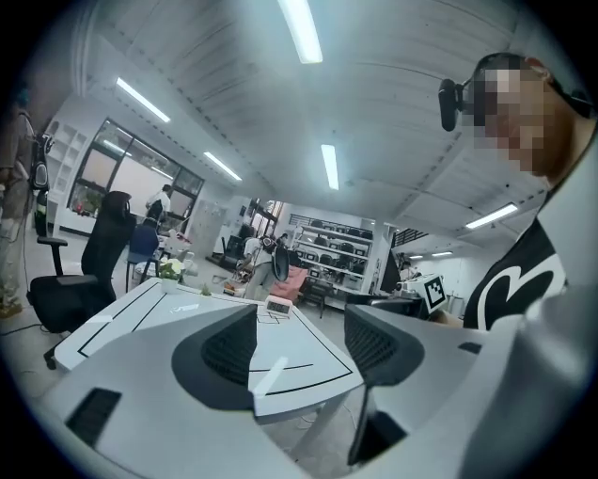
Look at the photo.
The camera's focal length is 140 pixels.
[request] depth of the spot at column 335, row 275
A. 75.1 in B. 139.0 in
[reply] B.
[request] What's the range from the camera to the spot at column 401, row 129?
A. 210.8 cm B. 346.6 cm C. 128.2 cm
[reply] C.
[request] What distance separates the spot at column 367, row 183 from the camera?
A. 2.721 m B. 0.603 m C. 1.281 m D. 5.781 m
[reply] A.
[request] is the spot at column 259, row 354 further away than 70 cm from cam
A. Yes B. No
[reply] B.
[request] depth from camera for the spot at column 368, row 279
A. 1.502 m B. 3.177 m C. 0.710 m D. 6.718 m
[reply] B.
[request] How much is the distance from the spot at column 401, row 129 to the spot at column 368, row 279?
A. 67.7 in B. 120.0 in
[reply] B.
